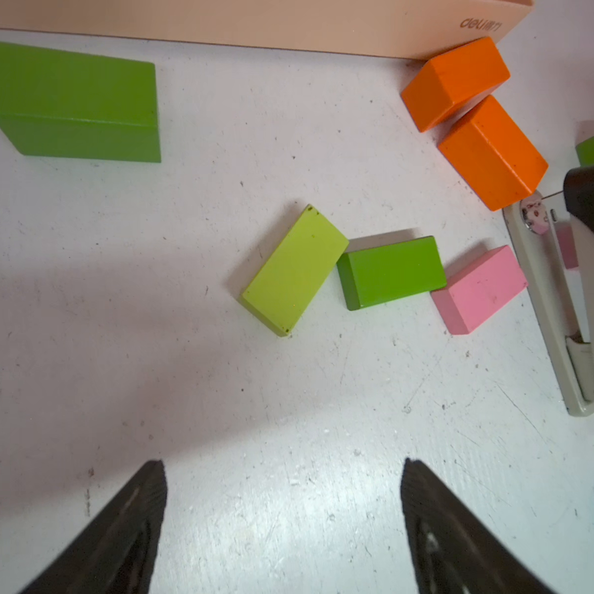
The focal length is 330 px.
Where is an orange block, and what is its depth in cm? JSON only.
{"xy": [469, 71], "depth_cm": 20.3}
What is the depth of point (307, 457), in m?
0.168
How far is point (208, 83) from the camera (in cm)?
18.2
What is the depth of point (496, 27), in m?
0.209
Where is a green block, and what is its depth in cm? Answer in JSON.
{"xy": [73, 104], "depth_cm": 13.2}
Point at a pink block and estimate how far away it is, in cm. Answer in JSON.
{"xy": [488, 283], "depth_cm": 20.1}
